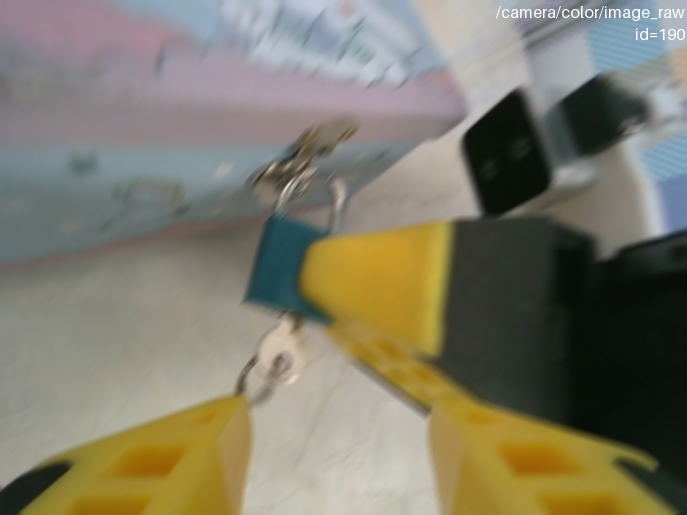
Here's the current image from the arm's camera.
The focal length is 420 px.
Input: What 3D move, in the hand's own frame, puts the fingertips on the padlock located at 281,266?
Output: left: 15 mm / up: 24 mm / forward: 28 mm
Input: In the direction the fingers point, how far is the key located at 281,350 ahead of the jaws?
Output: 19 mm
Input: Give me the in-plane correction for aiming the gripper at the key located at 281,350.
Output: left: 15 mm / up: 4 mm
